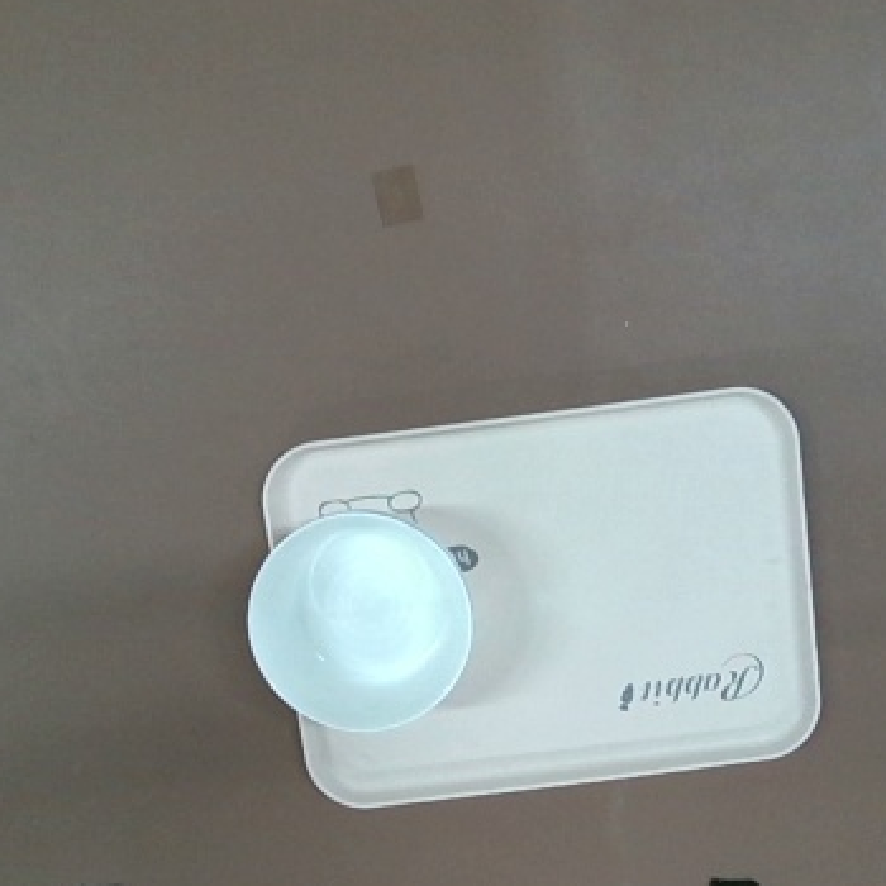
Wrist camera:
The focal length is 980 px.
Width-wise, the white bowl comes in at 121 millimetres.
